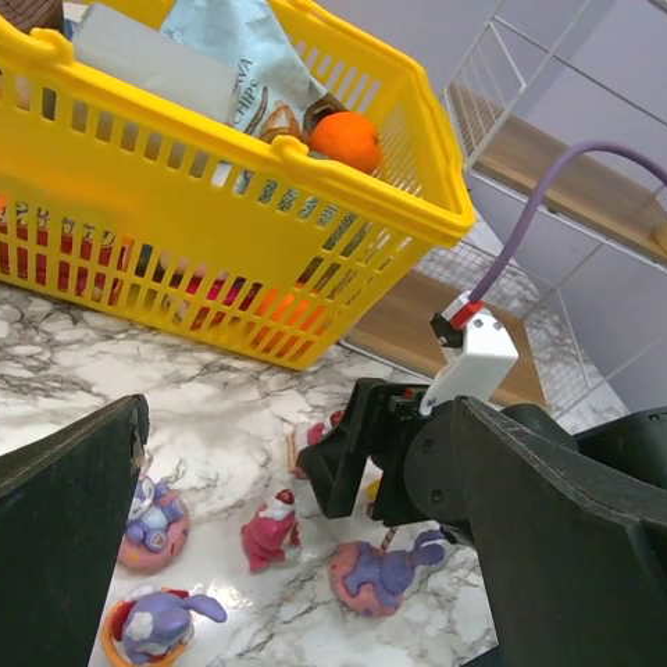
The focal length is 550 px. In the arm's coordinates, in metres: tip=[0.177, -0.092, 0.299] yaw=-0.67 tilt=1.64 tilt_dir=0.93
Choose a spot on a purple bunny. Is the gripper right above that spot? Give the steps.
Purple bunny: pixel (157, 626)
Going straight down, the gripper lands at: (139, 632)
Gap right in the image ≈ 0.008 m
Gap up in the image ≈ 0.003 m
Image right, in the arm's axes = (cos(yaw), sin(yaw)) = (cos(-0.67), sin(-0.67)) = (0.784, -0.621)
Image up, in the arm's axes = (-sin(yaw), cos(yaw)) = (0.621, 0.784)
Move = gap right × image right + gap up × image up = 0.008 × (0.784, -0.621) + 0.003 × (0.621, 0.784) = (0.008, -0.003) m
Target = tip + move = (0.177, -0.092) + (0.008, -0.003) = (0.185, -0.095) m
Length of the move = √(0.008² + (-0.003)²) = 0.009 m
Lined up (within 0.02 m)? 0.009 < 0.02, so yes
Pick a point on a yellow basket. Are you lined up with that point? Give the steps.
Yellow basket: pixel (188, 228)
Going straight down, the gripper lands at: (139, 632)
Gap right in the image ≈ -0.037 m (measured in the arm's xy plane; from this camera angle, the point appears right of the landing spot)
Gap up in the image ≈ 0.255 m
Image right, in the arm's axes = (cos(yaw), sin(yaw)) = (cos(-0.67), sin(-0.67)) = (0.784, -0.621)
Image up, in the arm's axes = (-sin(yaw), cos(yaw)) = (0.621, 0.784)
Move = gap right × image right + gap up × image up = -0.037 × (0.784, -0.621) + 0.255 × (0.621, 0.784) = (0.129, 0.223) m
Target = tip + move = (0.177, -0.092) + (0.129, 0.223) = (0.306, 0.131) m
Length of the move = √(0.129² + 0.223²) = 0.258 m
Lined up (within 0.02 m)? 0.258 ≥ 0.02, so no
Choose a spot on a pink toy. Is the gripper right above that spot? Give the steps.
Pink toy: pixel (271, 541)
Going straight down, the gripper lands at: (139, 632)
Gap right in the image ≈ 0.081 m
Gap up in the image ≈ 0.078 m
Image right, in the arm's axes = (cos(yaw), sin(yaw)) = (cos(-0.67), sin(-0.67)) = (0.784, -0.621)
Image up, in the arm's axes = (-sin(yaw), cos(yaw)) = (0.621, 0.784)
Move = gap right × image right + gap up × image up = 0.081 × (0.784, -0.621) + 0.078 × (0.621, 0.784) = (0.112, 0.011) m
Target = tip + move = (0.177, -0.092) + (0.112, 0.011) = (0.289, -0.081) m
Length of the move = √(0.112² + 0.011²) = 0.113 m
Lined up (within 0.02 m)? 0.113 ≥ 0.02, so no
